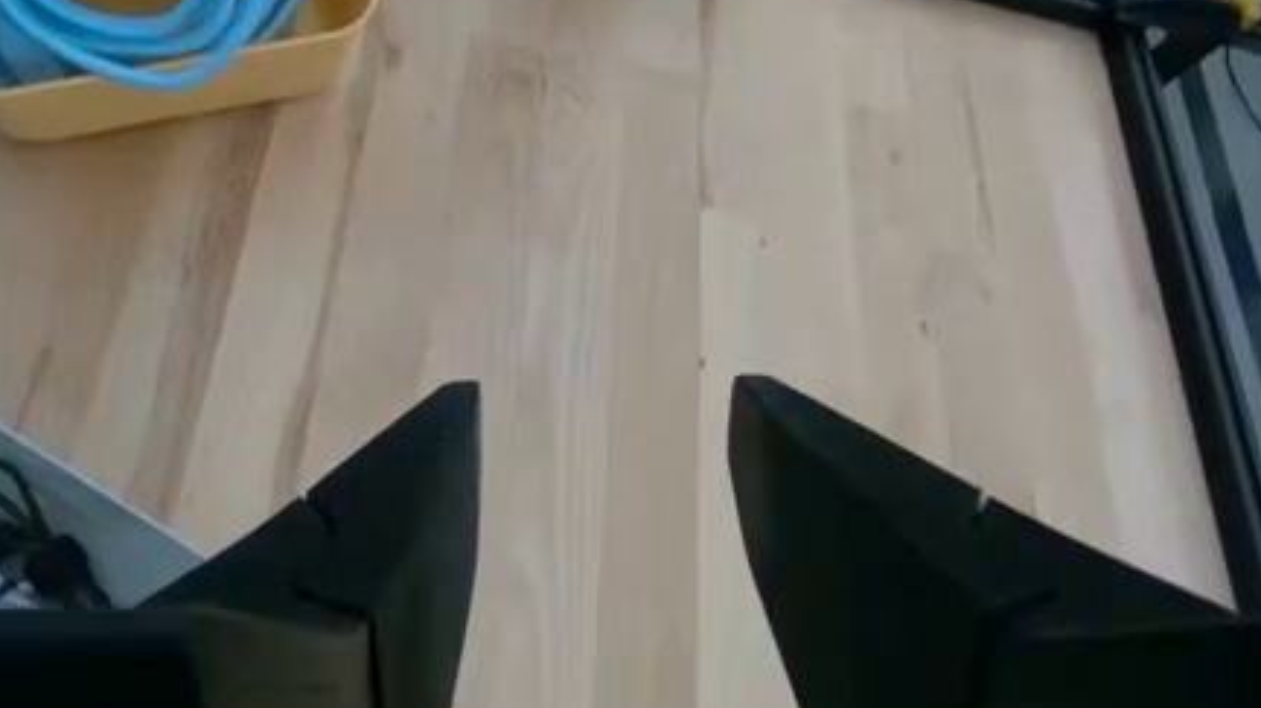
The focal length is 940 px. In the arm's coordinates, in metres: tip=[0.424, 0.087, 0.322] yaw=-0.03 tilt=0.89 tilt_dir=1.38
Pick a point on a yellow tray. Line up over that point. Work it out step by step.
Yellow tray: at (286, 45)
Where the gripper would land: (385, 677)
Gap right in the picture ≈ -0.069 m
Gap up in the picture ≈ 0.267 m
Picture right, in the arm's axes = (cos(yaw), sin(yaw)) = (cos(-0.03), sin(-0.03)) = (1.000, -0.030)
Picture up, in the arm's axes = (-sin(yaw), cos(yaw)) = (0.030, 1.000)
Move = gap right × picture right + gap up × picture up = -0.069 × (1.000, -0.030) + 0.267 × (0.030, 1.000) = (-0.061, 0.269) m
Goal = tip + move = (0.424, 0.087) + (-0.061, 0.269) = (0.363, 0.356) m
Distance to move = √((-0.061)² + 0.269²) = 0.276 m
Lined up already (within 0.02 m)? 0.276 ≥ 0.02, so no
